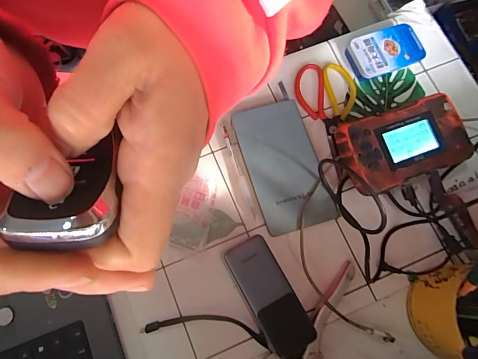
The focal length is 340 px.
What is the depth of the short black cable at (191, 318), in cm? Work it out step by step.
Opposite edges: (146, 324), (266, 339)
Real span ~ 14.8 cm
Span in pixels = sqrt((266 - 146)**2 + (339 - 324)**2) = 121 px
Distance = focal length * real span / span in pixels = 340 * 14.8 / 121 = 41.6 cm
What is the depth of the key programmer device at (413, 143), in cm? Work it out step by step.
Opposite edges: (348, 164), (462, 121)
Real span ~ 16.7 cm
Span in pixels = sqrt((462 - 348)**2 + (164 - 121)**2) = 122 px
Distance = focal length * real span / span in pixels = 340 * 16.7 / 122 = 46.5 cm
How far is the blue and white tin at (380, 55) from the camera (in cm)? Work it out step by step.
Opposite edges: (348, 63), (419, 40)
Real span ~ 11.4 cm
Span in pixels = sqrt((419 - 348)**2 + (63 - 40)**2) = 75 px
Distance = focal length * real span / span in pixels = 340 * 11.4 / 75 = 51.7 cm
